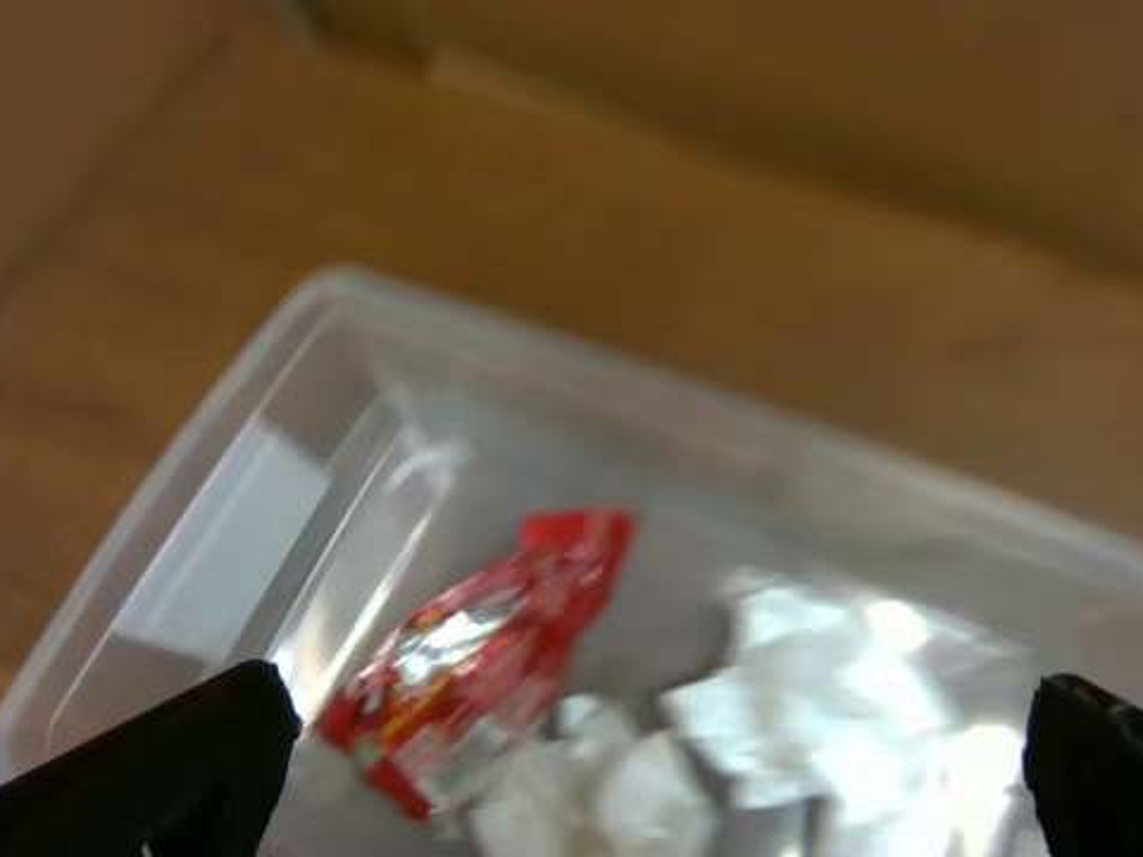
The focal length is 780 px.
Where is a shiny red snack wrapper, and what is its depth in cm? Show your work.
Location: (451, 693)
Edges: (371, 783), (618, 512)
Size in the image = √((618 - 371)² + (783 - 512)²) = 367 px
Actual size ≈ 14.1 cm
Distance from the camera = focal length × actual size / size in the image = 780 × 14.1 / 367 = 30.0 cm
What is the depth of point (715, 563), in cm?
33.3
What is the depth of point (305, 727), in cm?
30.8
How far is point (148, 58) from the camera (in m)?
0.443
